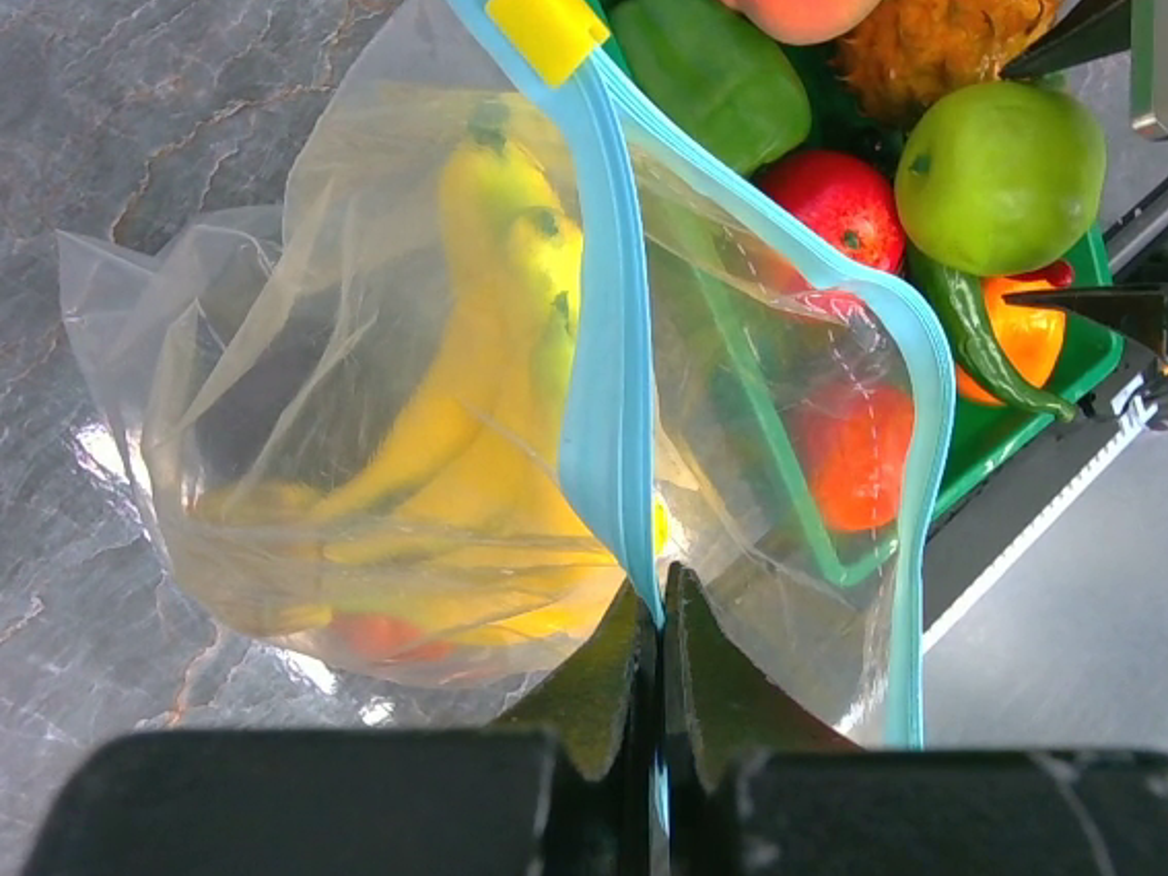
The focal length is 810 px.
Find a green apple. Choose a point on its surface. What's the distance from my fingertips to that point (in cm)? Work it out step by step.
Where the fingertips would meet: at (661, 584), depth ~ 14.9 cm
Green apple: at (1000, 172), depth ~ 30.5 cm
Forward = object depth - fingertip depth = 30.5 - 14.9 = 15.6 cm
Right of the fingertips ~ 12.7 cm
Down from the fingertips ~ -13.7 cm
Distance = sqrt(forward**2 + right**2 + down**2) = sqrt(15.6**2 + 12.7**2 + (-13.7)**2) = 24.3 cm
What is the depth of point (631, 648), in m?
0.11
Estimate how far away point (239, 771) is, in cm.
3.3
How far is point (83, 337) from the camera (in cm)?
29.0
